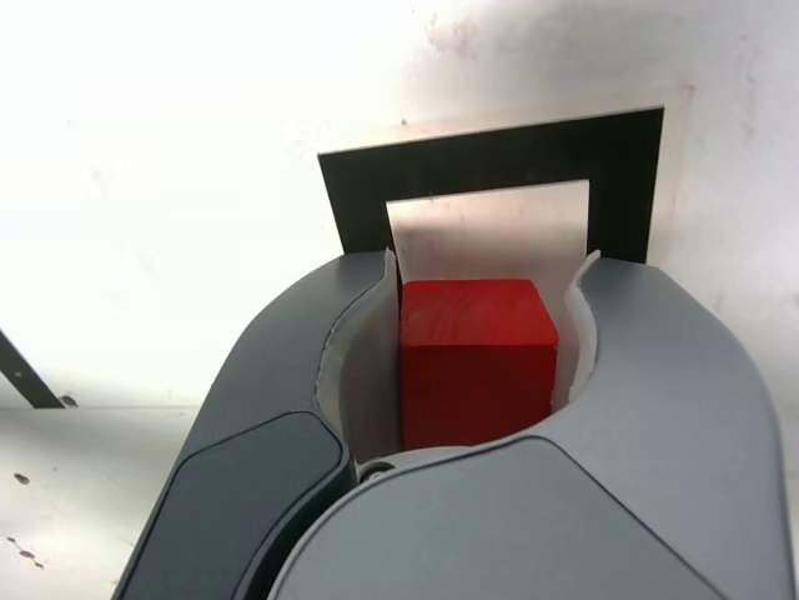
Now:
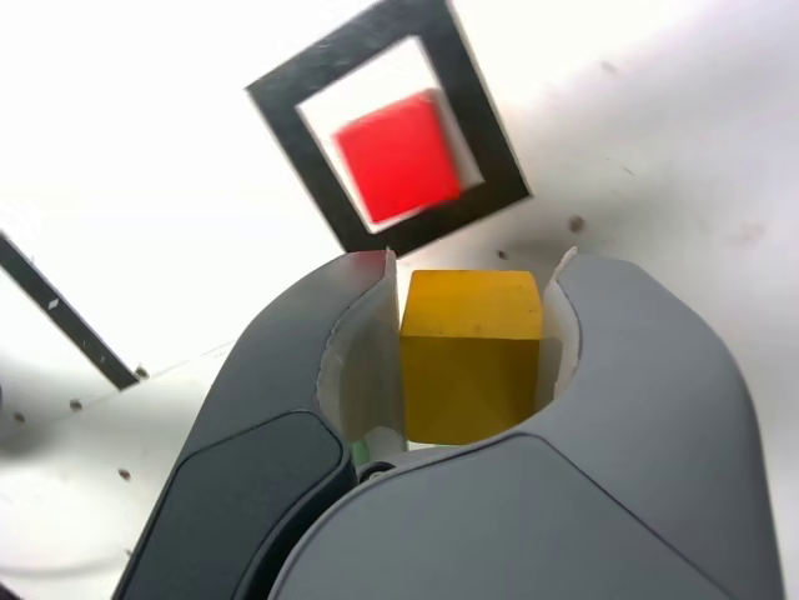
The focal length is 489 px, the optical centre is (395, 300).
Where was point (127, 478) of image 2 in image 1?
[25, 482]
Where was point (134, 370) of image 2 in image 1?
[59, 396]
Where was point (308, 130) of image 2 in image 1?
[386, 234]
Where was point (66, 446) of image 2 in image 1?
out of view
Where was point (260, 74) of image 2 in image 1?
[345, 145]
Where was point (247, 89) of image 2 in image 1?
[319, 157]
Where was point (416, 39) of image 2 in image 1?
[584, 184]
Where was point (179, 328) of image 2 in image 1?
[132, 375]
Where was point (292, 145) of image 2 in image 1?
[356, 243]
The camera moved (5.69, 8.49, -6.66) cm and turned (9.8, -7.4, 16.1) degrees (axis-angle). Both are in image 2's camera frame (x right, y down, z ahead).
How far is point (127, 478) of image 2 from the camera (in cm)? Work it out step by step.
In image 1: (25, 482)
Lens distortion: small
Without the rotation = (25, 482) rotated by (-9.8, 7.4, -16.1) degrees = (161, 656)
Shift in y = 656 − 478 = 178 px
Pixels from centre = 656 − 300 = 356 px
Depth = (focal length × move down − pixels from centre × move ahead) / shift = (489 × 8.49 − 356 × (-6.66)) / 178 = (4151.61 − (-2370.96)) / 178 = 6522.57 / 178 = 36.6 cm
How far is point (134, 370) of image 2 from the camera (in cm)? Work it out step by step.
In image 1: (59, 396)
Lens distortion: small
Without the rotation = (59, 396) rotated by (-9.8, 7.4, -16.1) degrees = (176, 557)
Shift in y = 557 − 370 = 187 px
Pixels from centre = 557 − 300 = 257 px
Depth = (focal length × move down − pixels from centre × move ahead) / shift = (489 × 8.49 − 257 × (-6.66)) / 187 = (4151.61 − (-1711.62)) / 187 = 5863.23 / 187 = 31.4 cm
